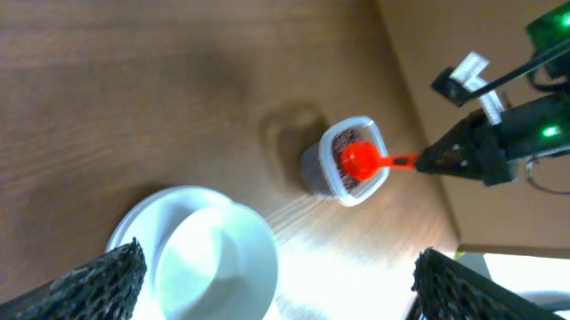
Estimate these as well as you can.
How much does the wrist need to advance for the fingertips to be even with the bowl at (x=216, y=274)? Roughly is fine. Estimated 14 cm.
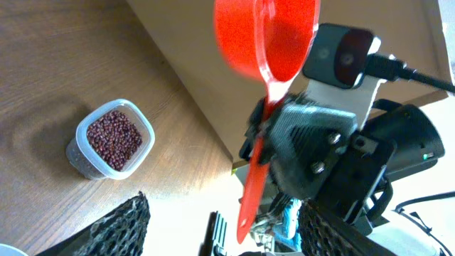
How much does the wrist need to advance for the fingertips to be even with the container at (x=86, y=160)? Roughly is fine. Estimated 23 cm.
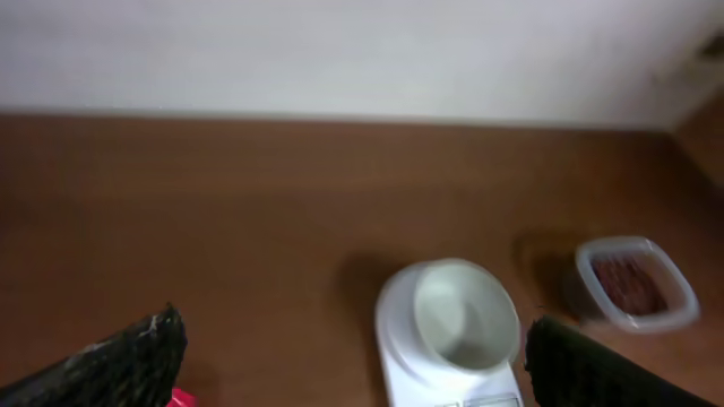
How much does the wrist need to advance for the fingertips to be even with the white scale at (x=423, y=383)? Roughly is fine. Estimated 20 cm.
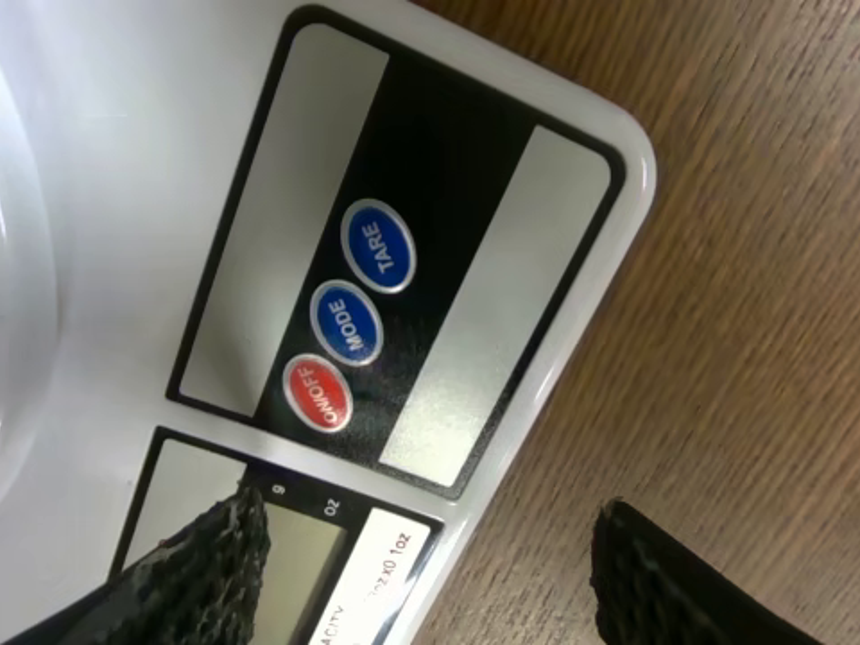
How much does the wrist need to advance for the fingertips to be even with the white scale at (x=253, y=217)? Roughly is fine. Estimated 2 cm.
